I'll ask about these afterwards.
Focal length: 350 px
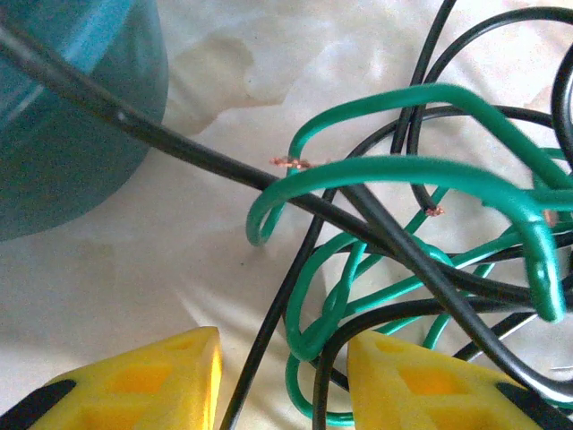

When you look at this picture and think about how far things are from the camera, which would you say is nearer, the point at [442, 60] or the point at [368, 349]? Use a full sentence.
When the point at [442, 60] and the point at [368, 349] are compared by distance to the camera, the closer is the point at [368, 349].

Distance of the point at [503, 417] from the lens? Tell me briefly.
The depth of the point at [503, 417] is 5.6 centimetres.

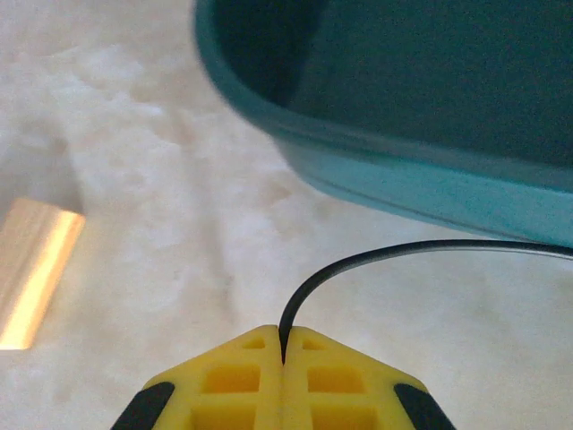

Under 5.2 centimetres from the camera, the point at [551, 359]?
no

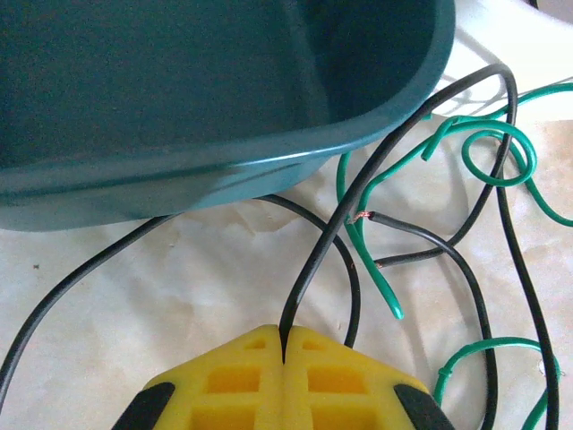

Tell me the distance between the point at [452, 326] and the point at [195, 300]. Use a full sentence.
A straight line from the point at [452, 326] to the point at [195, 300] would be 10.0 centimetres long.

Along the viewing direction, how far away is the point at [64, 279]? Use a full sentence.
The z-distance from the camera to the point at [64, 279] is 11.4 centimetres.

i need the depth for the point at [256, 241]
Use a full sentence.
Along the camera's viewing axis, the point at [256, 241] is 13.1 centimetres out.

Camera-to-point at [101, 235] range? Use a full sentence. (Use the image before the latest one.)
The point at [101, 235] has a depth from the camera of 15.7 centimetres.

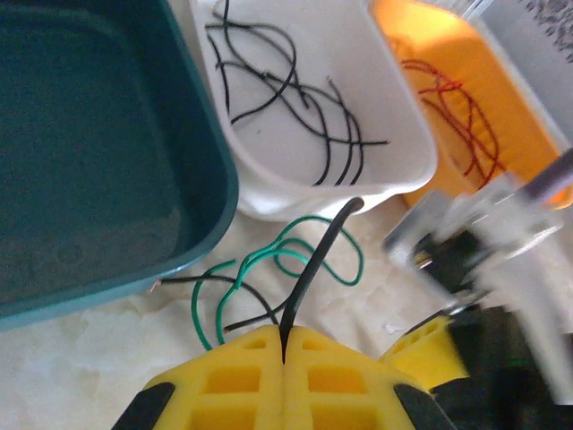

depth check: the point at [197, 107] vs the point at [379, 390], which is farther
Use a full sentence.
Depth comparison of the point at [197, 107] and the point at [379, 390]: the farther is the point at [197, 107].

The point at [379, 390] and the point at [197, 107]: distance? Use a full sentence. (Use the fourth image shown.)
The distance from the point at [379, 390] to the point at [197, 107] is 17.2 centimetres.

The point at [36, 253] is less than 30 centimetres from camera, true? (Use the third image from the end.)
yes

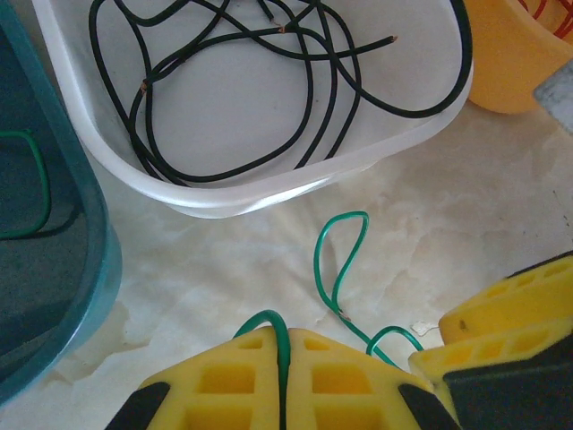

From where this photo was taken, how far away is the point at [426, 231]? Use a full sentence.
Along the camera's viewing axis, the point at [426, 231] is 19.6 centimetres out.

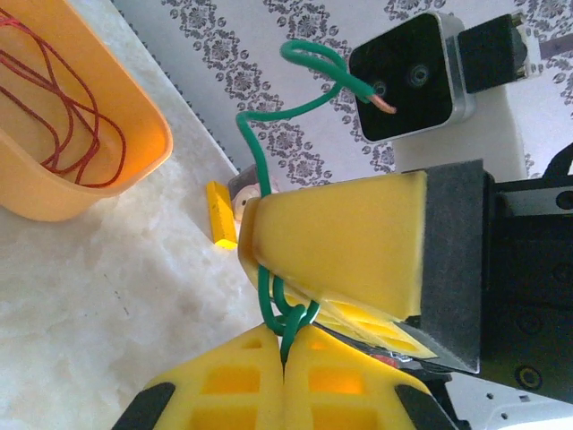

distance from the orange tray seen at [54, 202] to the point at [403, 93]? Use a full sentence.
The straight-line distance between the orange tray seen at [54, 202] and the point at [403, 93] is 22.8 centimetres.

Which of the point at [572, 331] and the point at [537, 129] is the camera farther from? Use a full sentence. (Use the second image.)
Between the point at [572, 331] and the point at [537, 129], the object deeper in the scene is the point at [537, 129].

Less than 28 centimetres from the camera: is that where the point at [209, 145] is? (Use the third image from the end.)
yes

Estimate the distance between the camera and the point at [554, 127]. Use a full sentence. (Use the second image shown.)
From the lens, the point at [554, 127] is about 12.8 centimetres away.

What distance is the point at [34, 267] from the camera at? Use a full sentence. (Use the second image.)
Relative to the camera, the point at [34, 267] sits at a depth of 14.3 centimetres.

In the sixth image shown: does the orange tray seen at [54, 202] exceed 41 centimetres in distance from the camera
no

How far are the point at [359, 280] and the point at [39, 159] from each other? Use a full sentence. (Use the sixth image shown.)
The direct distance between the point at [359, 280] and the point at [39, 159] works out to 30.6 centimetres.

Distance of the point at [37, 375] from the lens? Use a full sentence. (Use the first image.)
The point at [37, 375] lies at roughly 8.9 centimetres from the camera.

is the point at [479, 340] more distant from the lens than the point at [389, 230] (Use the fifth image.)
no

